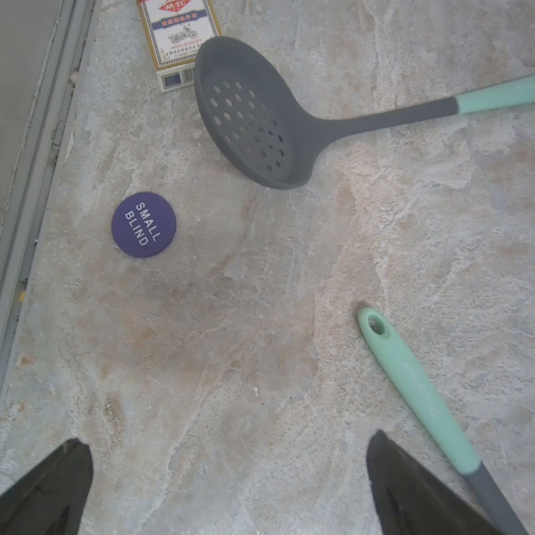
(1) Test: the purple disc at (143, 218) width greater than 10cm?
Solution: no
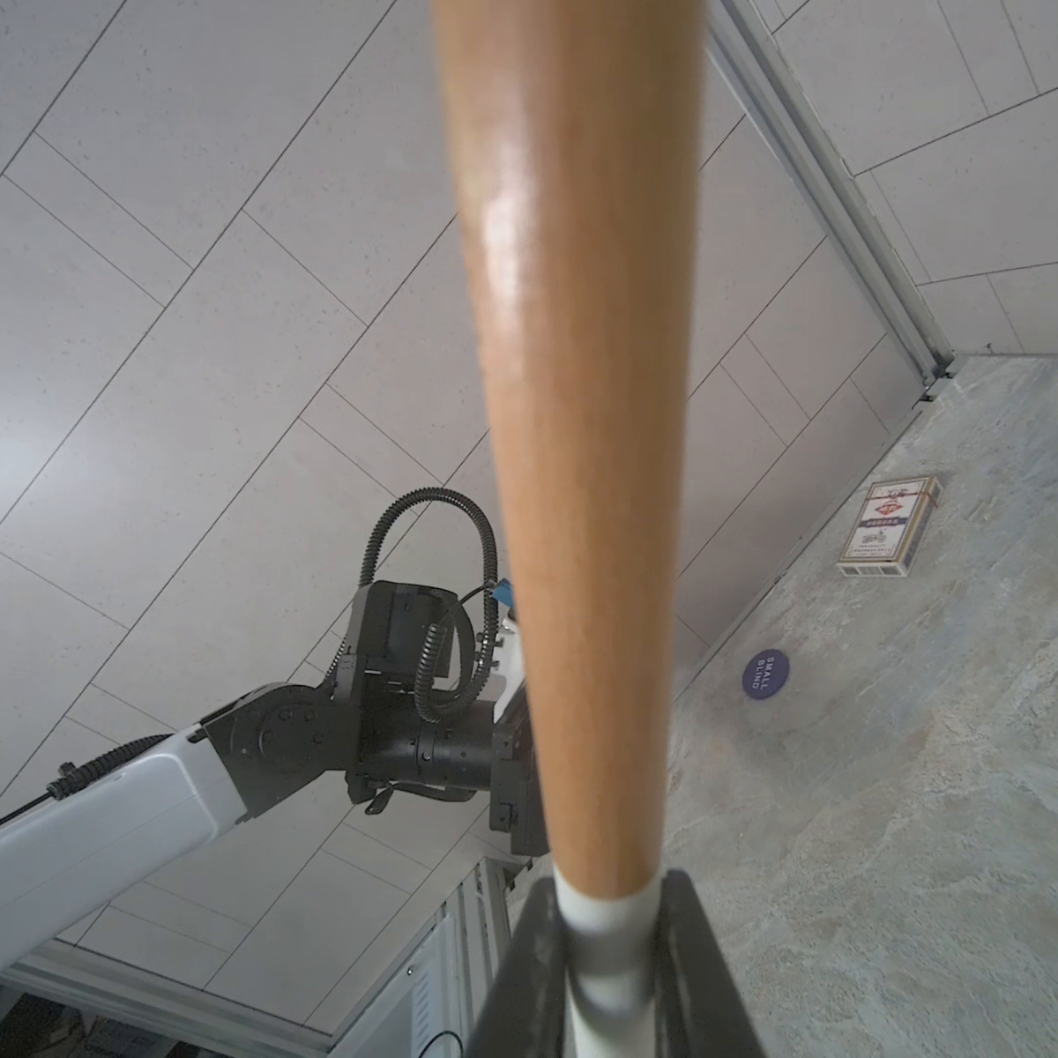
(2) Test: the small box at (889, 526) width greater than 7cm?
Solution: no
